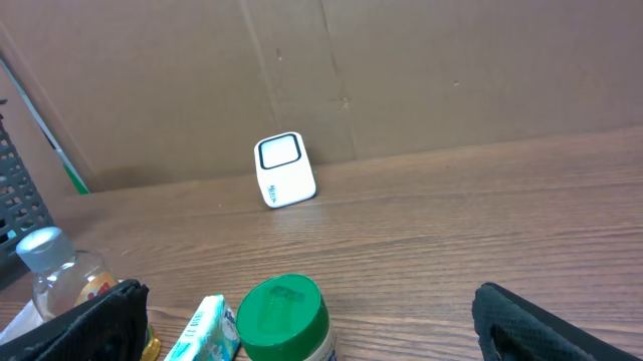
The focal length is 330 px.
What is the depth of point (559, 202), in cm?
39.0
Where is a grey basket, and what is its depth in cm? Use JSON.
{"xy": [25, 217], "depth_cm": 56.3}
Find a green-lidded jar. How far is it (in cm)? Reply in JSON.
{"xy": [284, 326], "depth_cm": 22.0}
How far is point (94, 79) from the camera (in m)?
0.763
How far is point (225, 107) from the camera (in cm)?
68.7
